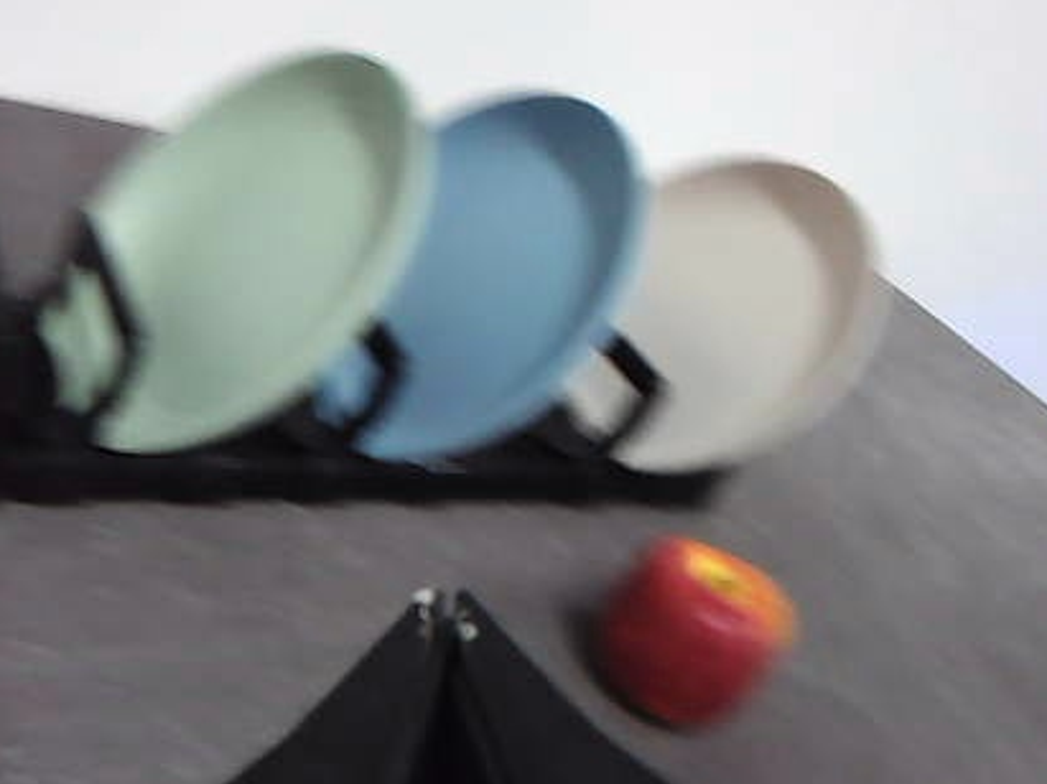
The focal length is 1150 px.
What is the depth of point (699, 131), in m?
1.030
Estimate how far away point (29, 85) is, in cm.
78.0
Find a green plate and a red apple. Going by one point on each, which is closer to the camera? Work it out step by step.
Green plate: pixel (258, 230), depth ≈ 51.0 cm
Red apple: pixel (694, 627), depth ≈ 45.8 cm
Compare the depths: 45.8 < 51.0
Closer to the camera: red apple
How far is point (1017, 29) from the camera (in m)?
1.093
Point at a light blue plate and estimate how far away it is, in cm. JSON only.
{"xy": [513, 283], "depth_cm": 53.9}
